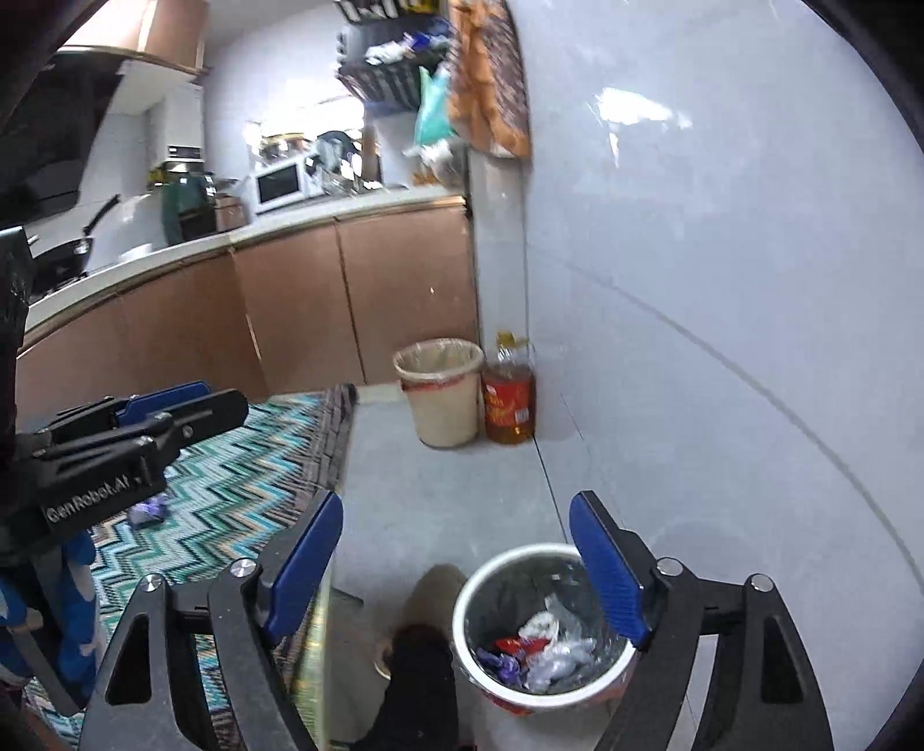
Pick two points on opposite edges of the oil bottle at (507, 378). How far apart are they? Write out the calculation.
True size ≈ 36.5 cm
Endpoints: (504, 330), (513, 444)
Apparent size = √((513 - 504)² + (444 - 330)²) = 114 px
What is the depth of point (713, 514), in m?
0.25
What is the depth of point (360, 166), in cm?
139.4
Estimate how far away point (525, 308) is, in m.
1.06
